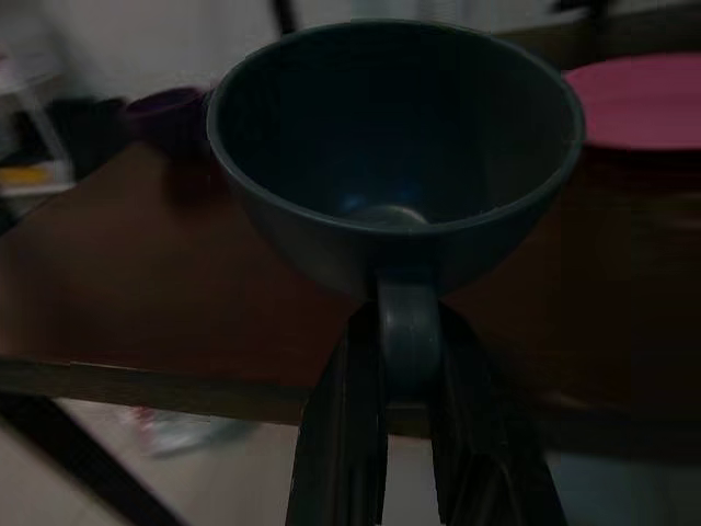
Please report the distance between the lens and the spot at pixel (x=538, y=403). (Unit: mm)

171 millimeters

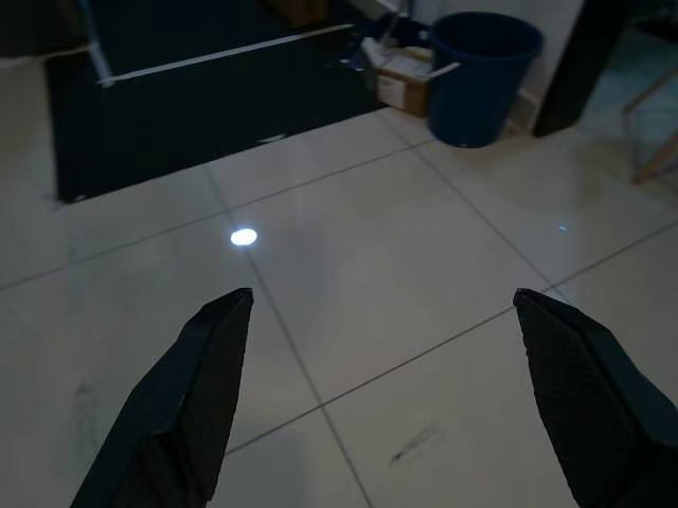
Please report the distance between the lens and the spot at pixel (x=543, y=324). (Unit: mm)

94 millimeters

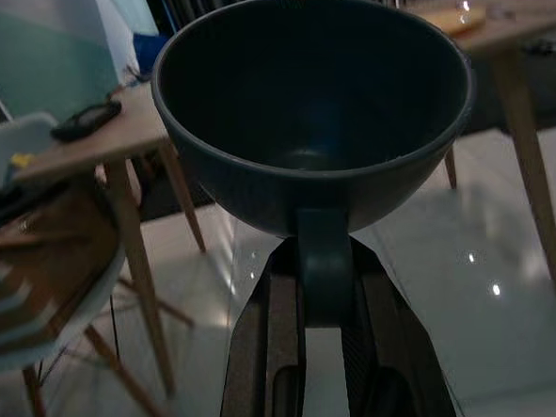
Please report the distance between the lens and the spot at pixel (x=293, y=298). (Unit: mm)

77 millimeters

